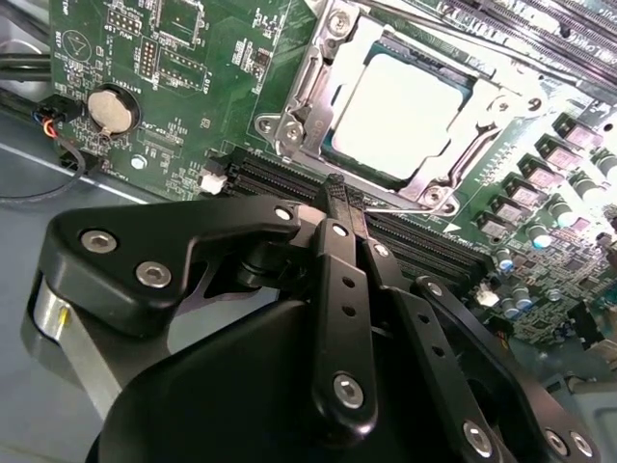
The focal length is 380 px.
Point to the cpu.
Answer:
(401,116)

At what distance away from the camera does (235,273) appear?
0.108 meters

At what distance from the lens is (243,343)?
7.1 centimetres

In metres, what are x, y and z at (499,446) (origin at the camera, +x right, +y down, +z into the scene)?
(0.034, 0.038, 0.067)

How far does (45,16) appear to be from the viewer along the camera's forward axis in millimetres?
170

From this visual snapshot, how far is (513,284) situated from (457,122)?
0.347ft

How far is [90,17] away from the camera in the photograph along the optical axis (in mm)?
151

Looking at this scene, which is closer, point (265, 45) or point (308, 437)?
point (308, 437)

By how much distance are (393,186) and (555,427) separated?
0.113 meters

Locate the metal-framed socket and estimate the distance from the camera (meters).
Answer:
(308, 95), 0.153 meters

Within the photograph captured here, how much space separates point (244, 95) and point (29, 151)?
0.118m

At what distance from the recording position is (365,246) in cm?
12.3

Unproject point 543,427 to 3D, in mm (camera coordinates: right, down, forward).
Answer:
(49, 41, 78)

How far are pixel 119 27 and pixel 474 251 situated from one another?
191 millimetres

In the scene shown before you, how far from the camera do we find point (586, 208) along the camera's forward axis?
173 millimetres

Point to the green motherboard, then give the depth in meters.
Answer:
[184, 68], 0.159 meters

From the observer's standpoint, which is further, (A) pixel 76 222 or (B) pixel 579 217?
(B) pixel 579 217

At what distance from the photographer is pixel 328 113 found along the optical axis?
155 mm

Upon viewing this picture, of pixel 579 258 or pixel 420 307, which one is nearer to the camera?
pixel 420 307

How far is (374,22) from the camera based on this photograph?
0.133 metres
